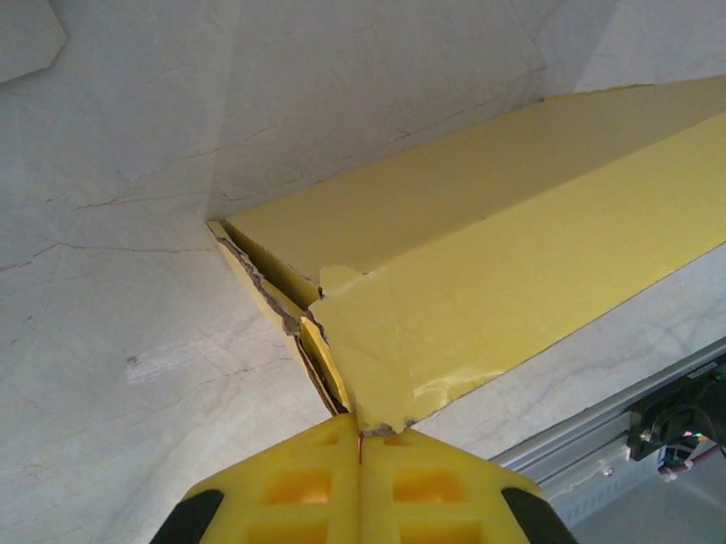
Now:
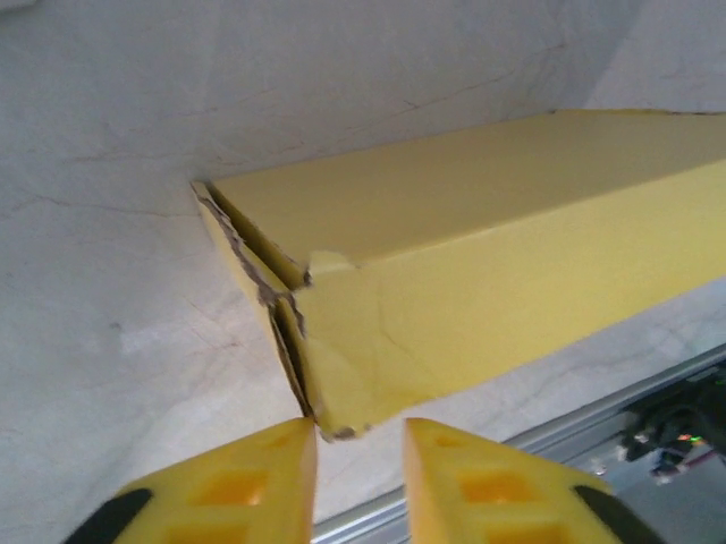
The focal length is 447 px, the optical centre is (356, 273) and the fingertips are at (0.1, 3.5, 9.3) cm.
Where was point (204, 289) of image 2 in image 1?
[215, 319]
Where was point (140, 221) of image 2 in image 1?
[152, 259]
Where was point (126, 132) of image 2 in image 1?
[137, 176]
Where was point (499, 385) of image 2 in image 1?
[502, 393]
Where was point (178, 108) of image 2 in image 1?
[184, 151]
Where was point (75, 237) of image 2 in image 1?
[92, 278]
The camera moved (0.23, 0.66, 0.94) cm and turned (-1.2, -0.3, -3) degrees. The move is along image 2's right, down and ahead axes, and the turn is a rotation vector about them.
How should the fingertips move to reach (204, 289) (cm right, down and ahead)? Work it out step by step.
Match in image 1: (215, 319)
Lens distortion: small
Corrected for the turn = (215, 319) rotated by (1.2, 0.3, 3) degrees = (216, 302)
Shift in y = 302 − 289 = 13 px
Pixels from centre = 302 − 273 = 29 px
Depth = (focal length × move down − pixels from centre × move ahead) ÷ shift = (447 × 0.66 − 29 × 0.94) ÷ 13 = (295.02 − 27.26) ÷ 13 = 267.76 ÷ 13 = 20.6 cm
Right of the camera = (x − centre x) × depth ÷ focal length = (204 − 356) × 20.6 ÷ 447 = -7.0 cm
Down from the camera = (y − centre y) × depth ÷ focal length = (289 − 273) × 20.6 ÷ 447 = 0.7 cm
Offset = (right, down, depth) − fingertips = (-7.0, 0.7, 20.6) − (0.1, 3.5, 9.3) = (-7.1, -2.8, 11.3) cm
Between the fingers? no
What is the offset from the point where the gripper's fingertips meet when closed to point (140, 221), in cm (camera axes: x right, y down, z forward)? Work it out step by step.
Match in image 1: (152, 259)
Lens distortion: small
Corrected for the turn = (152, 259) rotated by (1.2, 0.3, 3) degrees = (156, 239)
Shift in y = 239 − 221 = 18 px
Pixels from centre = 239 − 273 = -34 px
Depth = (focal length × move down − pixels from centre × move ahead) ÷ shift = (447 × 0.66 − (-34) × 0.94) ÷ 18 = (295.02 − (-31.96)) ÷ 18 = 326.98 ÷ 18 = 18.2 cm
Right of the camera = (x − centre x) × depth ÷ focal length = (140 − 356) × 18.2 ÷ 447 = -8.8 cm
Down from the camera = (y − centre y) × depth ÷ focal length = (221 − 273) × 18.2 ÷ 447 = -2.1 cm
Offset = (right, down, depth) − fingertips = (-8.8, -2.1, 18.2) − (0.1, 3.5, 9.3) = (-8.9, -5.6, 8.9) cm
Between the fingers? no
